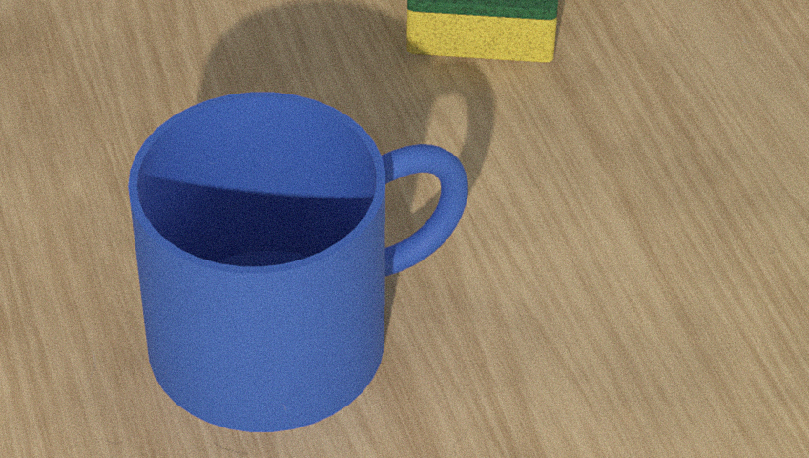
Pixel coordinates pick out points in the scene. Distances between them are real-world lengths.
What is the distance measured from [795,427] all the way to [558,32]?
0.222 metres

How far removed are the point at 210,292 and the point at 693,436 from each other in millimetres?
179

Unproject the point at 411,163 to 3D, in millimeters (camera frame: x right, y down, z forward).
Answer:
(2, -23, 729)

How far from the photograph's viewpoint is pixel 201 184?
0.755 meters

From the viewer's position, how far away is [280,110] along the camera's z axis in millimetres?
737

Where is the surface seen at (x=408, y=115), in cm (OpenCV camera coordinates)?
(0.2, -4.6, 84.8)

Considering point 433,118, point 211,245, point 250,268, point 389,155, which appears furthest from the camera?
point 433,118

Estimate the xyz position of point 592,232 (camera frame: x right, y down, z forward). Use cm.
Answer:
(7.2, 0.1, 80.4)

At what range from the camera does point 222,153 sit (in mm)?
749

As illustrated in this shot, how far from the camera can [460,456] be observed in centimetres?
72.9

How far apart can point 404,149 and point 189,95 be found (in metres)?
0.154

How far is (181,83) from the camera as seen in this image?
0.860 metres

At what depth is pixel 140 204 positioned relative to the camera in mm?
714

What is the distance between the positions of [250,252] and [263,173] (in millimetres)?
42

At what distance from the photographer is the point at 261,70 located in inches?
34.10

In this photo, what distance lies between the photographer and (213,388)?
0.723 m

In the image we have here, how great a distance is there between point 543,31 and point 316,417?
8.19 inches

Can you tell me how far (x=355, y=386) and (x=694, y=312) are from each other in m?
0.132

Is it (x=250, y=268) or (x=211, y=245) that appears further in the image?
(x=211, y=245)

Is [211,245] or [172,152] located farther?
[211,245]

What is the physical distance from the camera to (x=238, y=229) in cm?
77.9

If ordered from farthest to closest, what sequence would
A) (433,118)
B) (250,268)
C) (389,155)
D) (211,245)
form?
1. (433,118)
2. (211,245)
3. (389,155)
4. (250,268)
